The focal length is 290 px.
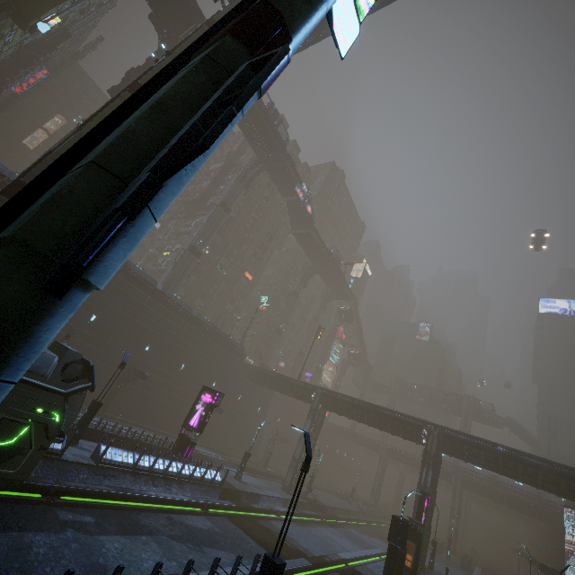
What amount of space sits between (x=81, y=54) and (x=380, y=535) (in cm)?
10279

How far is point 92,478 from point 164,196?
18.5 m

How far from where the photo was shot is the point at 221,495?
22.3m

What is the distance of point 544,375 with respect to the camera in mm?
75000

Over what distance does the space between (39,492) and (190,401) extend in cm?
2576

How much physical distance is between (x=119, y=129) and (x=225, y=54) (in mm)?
1633

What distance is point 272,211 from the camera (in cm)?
6344

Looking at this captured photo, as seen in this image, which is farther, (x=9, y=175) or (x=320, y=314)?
(x=320, y=314)

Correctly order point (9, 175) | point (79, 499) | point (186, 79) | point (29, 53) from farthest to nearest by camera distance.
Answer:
point (29, 53)
point (9, 175)
point (79, 499)
point (186, 79)

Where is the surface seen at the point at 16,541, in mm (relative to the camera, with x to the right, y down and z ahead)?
(-8988, 8421, 9539)

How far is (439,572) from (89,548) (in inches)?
1404

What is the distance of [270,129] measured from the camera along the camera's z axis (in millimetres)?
43031

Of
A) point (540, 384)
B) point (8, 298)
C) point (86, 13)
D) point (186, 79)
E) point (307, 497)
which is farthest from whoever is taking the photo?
point (540, 384)

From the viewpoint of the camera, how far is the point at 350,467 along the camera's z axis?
79.2 meters

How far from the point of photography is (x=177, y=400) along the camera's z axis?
116 ft

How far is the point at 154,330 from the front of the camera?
107 feet

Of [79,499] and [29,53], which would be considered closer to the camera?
[79,499]

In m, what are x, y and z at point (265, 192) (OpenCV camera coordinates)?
(-4.58, -19.73, 59.84)

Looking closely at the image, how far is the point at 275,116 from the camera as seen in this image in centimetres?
4347

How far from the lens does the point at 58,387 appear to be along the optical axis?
11.4 meters

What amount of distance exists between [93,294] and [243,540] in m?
24.1

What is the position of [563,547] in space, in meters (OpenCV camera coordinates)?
(37.12, 34.94, 38.62)

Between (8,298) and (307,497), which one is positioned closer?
(8,298)
